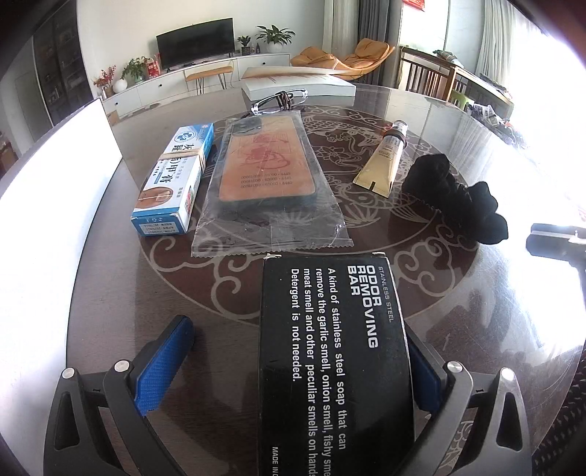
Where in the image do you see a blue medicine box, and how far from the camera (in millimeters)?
(175,179), 156 millimeters

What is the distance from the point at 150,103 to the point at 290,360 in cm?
308.0

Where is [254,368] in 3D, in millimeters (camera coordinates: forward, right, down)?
(106, -17, 59)

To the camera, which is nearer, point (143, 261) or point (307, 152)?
point (143, 261)

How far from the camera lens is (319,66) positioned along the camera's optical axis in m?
1.38

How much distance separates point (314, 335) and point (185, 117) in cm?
38.9

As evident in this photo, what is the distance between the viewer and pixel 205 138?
0.637ft

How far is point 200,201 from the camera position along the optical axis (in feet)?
0.58

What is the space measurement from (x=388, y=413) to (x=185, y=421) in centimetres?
9.9

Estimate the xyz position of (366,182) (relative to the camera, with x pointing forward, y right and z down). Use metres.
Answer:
(0.184, 0.071, -0.064)

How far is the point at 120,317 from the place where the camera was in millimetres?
118

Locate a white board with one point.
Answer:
[59, 190]

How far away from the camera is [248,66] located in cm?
193.9

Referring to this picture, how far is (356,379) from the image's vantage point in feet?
0.23

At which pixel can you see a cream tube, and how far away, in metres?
[385, 161], 0.191 metres

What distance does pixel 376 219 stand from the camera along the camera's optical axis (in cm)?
16.3

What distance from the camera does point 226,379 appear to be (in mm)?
102

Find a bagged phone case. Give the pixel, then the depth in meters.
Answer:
[267, 182], 0.168 meters

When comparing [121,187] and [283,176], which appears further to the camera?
[121,187]

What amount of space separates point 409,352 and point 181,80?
9.751ft
